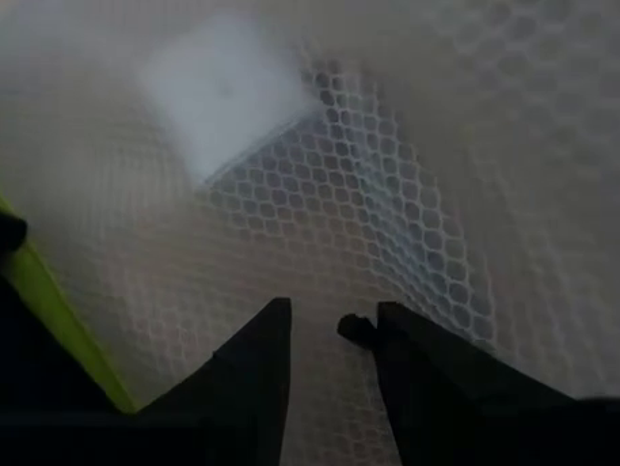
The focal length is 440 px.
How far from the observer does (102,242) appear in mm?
138

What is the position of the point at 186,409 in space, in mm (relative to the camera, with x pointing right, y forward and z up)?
(-16, 56, -23)

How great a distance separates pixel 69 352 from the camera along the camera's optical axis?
0.129 meters

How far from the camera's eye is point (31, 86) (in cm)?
16.8

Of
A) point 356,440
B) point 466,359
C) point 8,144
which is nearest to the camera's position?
point 466,359

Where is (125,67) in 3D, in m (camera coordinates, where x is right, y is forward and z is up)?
(-0.067, 0.156, 0.060)

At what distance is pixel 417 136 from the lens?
125 mm

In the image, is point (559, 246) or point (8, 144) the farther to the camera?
point (8, 144)

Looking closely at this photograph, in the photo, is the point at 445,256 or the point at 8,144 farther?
the point at 8,144

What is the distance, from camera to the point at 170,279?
130mm

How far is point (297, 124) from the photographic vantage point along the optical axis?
0.438 feet

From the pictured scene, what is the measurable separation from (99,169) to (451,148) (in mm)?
114

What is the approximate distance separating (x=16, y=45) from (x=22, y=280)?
0.104 metres

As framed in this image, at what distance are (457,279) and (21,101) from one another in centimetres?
17.4

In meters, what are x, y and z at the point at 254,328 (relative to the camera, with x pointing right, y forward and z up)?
(-0.011, 0.085, -0.018)

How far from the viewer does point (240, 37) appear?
146mm

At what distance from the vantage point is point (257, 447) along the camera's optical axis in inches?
2.38

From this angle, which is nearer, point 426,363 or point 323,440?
point 426,363

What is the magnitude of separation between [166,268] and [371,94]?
0.080 m

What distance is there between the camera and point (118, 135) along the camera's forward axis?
0.149 m

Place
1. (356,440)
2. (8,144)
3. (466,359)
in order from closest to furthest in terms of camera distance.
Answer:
(466,359), (356,440), (8,144)

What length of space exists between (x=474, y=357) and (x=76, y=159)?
0.143m
